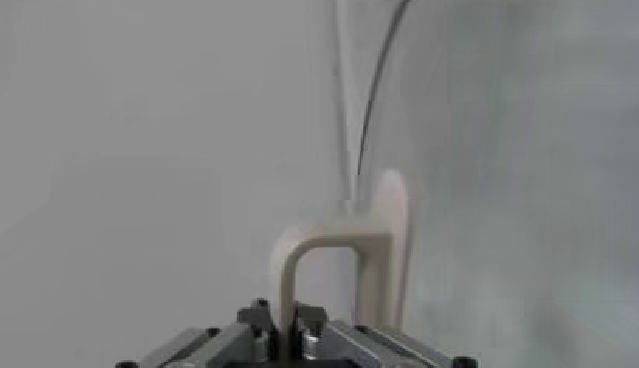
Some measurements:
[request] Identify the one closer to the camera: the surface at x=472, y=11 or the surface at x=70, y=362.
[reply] The surface at x=472, y=11.
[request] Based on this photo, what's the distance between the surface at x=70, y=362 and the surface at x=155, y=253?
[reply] About 0.172 m.
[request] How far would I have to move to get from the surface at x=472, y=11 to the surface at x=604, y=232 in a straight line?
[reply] About 0.136 m.
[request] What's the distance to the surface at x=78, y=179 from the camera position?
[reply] About 0.543 m.
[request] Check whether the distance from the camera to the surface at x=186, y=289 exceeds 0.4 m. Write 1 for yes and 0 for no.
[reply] 1
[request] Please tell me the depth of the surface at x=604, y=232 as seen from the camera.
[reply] About 0.206 m.
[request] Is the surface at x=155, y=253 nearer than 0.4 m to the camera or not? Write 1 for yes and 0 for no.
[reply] 0
